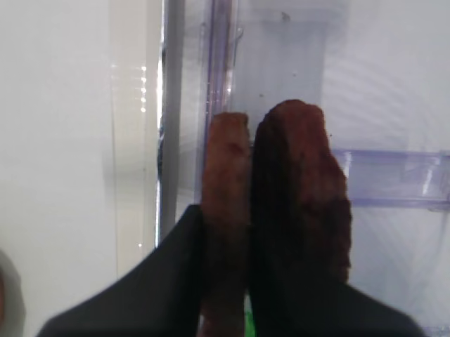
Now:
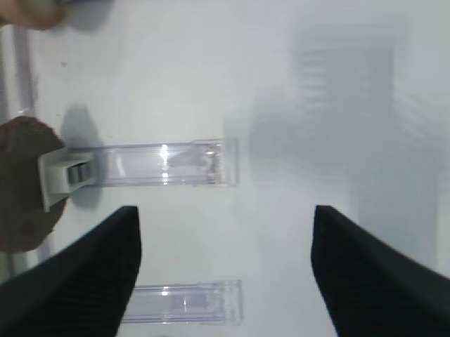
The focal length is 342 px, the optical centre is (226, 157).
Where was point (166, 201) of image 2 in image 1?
[384, 228]
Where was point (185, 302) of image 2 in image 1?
out of view
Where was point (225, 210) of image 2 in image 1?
out of view
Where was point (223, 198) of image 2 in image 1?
out of view
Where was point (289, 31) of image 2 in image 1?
out of view
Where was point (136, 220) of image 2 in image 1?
on the gripper
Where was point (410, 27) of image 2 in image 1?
out of view
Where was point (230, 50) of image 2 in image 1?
out of view
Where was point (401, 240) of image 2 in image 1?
out of view
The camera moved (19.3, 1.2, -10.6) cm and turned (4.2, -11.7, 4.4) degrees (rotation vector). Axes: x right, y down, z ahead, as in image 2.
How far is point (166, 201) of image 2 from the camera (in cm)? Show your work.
Match in image 1: (384, 228)
Lens distortion: small
With the camera's turn undone = (384, 228) rotated by (-4.2, 11.7, -4.4) degrees = (490, 249)
Shift in x = 490 - 166 = 324 px
Pixels from centre = 490 - 226 = 264 px
Depth = (focal length × move right - pixels from centre × move ahead) / shift = (342 × 19.3 - 264 × (-10.6)) / 324 = (6600.6 - (-2798.4)) / 324 = 9399 / 324 = 29.0 cm
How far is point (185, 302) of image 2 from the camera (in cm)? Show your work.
Match in image 1: out of view, so can't triangulate
Estimated depth ≈ 30.7 cm
